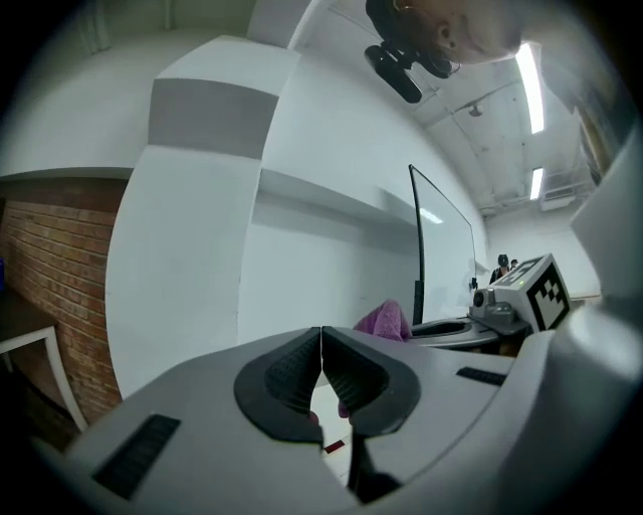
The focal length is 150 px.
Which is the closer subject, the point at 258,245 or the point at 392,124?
the point at 258,245

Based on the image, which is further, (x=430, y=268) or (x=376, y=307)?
(x=376, y=307)

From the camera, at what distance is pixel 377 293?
2.707 feet

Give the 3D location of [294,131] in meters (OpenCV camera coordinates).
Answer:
(-0.104, -0.500, 0.508)

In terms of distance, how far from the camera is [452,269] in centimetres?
72.9

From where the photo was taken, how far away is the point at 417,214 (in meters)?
0.591

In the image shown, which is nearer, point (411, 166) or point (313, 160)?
point (313, 160)

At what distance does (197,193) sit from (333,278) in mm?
604

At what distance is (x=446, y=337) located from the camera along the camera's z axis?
0.103 metres

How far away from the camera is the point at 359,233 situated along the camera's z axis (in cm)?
79.7

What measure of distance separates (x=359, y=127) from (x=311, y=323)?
3.566 ft

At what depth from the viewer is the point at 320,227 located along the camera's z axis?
2.273ft

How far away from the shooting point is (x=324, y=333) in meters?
0.102

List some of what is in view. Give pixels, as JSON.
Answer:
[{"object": "cloth", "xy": [383, 322]}]

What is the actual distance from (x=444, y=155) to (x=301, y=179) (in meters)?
2.621

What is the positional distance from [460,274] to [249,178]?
4.189 ft

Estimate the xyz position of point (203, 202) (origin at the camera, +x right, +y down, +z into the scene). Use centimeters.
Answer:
(-31.0, -13.9, 33.1)

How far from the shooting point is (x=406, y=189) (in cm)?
83.7
